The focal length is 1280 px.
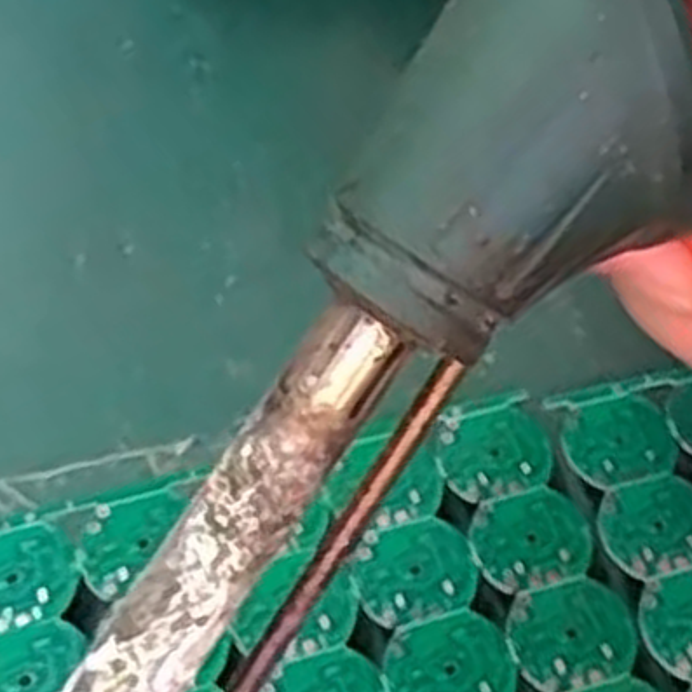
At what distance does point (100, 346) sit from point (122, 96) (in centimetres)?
8.1

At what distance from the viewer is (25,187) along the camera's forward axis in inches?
11.66

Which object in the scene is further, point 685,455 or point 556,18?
point 685,455

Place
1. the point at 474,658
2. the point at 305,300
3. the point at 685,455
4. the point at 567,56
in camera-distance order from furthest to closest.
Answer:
1. the point at 305,300
2. the point at 685,455
3. the point at 474,658
4. the point at 567,56

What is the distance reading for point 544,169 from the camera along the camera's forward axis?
150 mm

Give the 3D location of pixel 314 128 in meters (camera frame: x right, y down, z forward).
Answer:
(-0.008, -0.053, 0.311)

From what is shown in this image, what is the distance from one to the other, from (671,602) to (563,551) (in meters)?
0.020

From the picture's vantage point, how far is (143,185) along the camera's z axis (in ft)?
0.976

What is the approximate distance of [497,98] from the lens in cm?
15.2

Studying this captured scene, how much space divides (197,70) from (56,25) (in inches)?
1.70

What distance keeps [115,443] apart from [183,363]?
0.074 ft

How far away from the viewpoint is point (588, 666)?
219mm

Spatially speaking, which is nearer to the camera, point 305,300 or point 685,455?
point 685,455

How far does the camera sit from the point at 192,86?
1.045 ft

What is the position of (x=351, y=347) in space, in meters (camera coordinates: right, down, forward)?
(0.001, 0.000, 0.162)

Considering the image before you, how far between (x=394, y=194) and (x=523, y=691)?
0.099m

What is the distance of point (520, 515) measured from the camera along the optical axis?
0.235m

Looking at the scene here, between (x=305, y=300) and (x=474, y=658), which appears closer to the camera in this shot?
(x=474, y=658)

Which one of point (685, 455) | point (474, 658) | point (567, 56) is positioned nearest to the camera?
point (567, 56)

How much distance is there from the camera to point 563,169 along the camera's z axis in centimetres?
15.0

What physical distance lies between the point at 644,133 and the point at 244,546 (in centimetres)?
7.0

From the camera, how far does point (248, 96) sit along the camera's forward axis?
12.51 inches

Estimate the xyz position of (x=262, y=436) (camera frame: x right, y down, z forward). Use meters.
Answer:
(-0.010, 0.011, 0.163)
